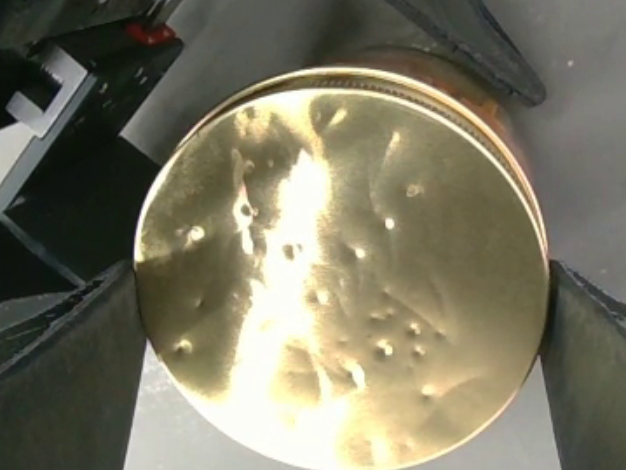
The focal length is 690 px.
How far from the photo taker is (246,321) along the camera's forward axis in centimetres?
13.9

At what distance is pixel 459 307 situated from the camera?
5.08 inches

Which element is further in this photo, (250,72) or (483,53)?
(250,72)

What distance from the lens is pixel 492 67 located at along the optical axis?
15.1 centimetres

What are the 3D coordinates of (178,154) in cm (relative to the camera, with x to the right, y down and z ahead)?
(-2.5, -1.5, 13.0)

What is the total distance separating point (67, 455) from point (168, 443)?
0.511 feet

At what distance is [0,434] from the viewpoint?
88 mm

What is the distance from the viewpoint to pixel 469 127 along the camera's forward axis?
12.3 centimetres

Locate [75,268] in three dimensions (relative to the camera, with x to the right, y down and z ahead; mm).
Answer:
(-53, 7, 158)

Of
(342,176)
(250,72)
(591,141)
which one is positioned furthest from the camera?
(250,72)

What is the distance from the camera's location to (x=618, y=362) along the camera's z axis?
0.332 ft

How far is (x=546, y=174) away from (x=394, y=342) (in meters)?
0.08

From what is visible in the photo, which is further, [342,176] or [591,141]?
[591,141]

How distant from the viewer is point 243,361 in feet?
0.46

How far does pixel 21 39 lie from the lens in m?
0.11

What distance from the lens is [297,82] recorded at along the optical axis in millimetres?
126

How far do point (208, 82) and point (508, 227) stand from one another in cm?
11.7

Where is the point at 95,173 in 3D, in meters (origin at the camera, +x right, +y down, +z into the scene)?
(-0.057, -0.017, 0.185)

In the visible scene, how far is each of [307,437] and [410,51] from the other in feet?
0.33

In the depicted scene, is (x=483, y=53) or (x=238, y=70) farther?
(x=238, y=70)

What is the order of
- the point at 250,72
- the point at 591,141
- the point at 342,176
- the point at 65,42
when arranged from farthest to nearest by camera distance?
the point at 250,72 > the point at 591,141 > the point at 65,42 > the point at 342,176

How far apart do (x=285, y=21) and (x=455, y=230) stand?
9.7 cm

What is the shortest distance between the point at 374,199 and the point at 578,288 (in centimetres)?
4.1
